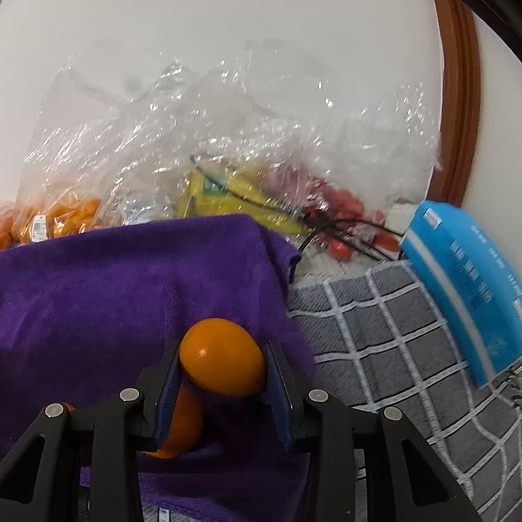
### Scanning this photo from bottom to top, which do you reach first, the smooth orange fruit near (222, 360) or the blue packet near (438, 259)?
the smooth orange fruit

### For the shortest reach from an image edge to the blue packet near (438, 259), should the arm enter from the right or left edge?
right

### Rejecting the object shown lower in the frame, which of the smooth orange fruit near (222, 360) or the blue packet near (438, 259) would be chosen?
the blue packet

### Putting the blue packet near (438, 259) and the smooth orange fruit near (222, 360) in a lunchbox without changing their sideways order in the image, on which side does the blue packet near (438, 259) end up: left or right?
right

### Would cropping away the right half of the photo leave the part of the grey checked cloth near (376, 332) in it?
no

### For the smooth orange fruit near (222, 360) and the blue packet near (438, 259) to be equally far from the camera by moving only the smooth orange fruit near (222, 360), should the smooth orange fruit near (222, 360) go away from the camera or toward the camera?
away from the camera

